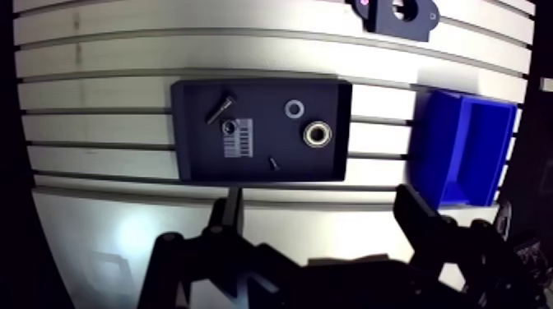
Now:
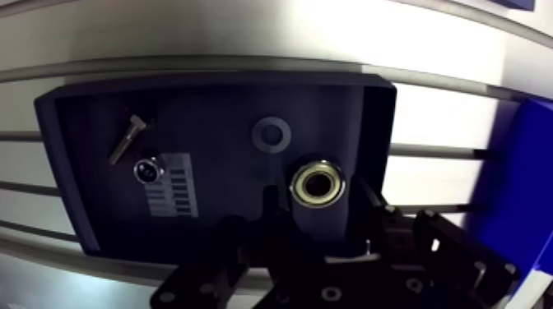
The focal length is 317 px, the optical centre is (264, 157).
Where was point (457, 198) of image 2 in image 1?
[399, 149]
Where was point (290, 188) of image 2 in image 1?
[303, 136]
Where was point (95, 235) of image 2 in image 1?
[190, 169]
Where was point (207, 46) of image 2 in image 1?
[264, 65]
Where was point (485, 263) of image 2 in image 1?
on the gripper
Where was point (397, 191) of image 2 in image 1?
[363, 143]
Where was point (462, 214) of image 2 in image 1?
[405, 161]
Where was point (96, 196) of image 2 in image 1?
[193, 144]
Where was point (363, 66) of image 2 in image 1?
[338, 76]
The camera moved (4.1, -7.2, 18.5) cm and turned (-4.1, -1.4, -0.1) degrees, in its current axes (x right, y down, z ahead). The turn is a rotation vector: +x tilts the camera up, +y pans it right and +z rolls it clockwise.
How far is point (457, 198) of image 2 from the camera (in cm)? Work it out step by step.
Same point in image 1: (399, 149)
Lens distortion: too large to triangulate
Depth ≈ 21.7 cm
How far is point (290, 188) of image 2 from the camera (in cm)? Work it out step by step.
Same point in image 1: (303, 136)
Lens distortion: small
Corrected for the turn = (303, 136) rotated by (4.1, 1.4, 0.1) degrees = (311, 113)
Shift in y = 113 − 188 = -75 px
Pixels from centre = 113 − 157 = -44 px
Depth = (focal length × move down − pixels from centre × move ahead) ÷ shift = (317 × (-7.2) − (-44) × 18.5) ÷ (-75) = (-2282.4 − (-814)) ÷ (-75) = -1468.4 ÷ (-75) = 19.6 cm
